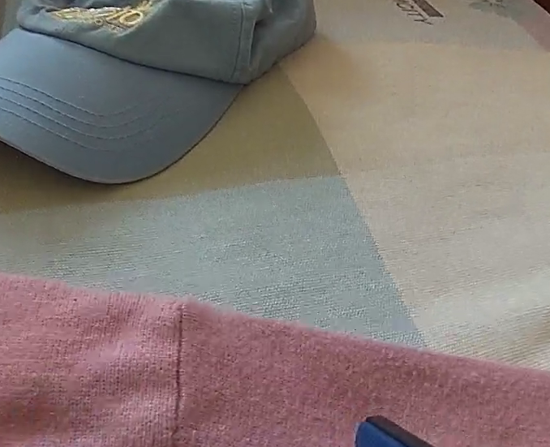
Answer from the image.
* **light blue cap visible:** Yes.
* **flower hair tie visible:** No.
* **depth of the sweater located at (103, 410):** 7.1 inches.
* **estimated depth of point (131, 403):** 7.2 inches.
* **point (225, 6) camera distance:** 12.5 inches.
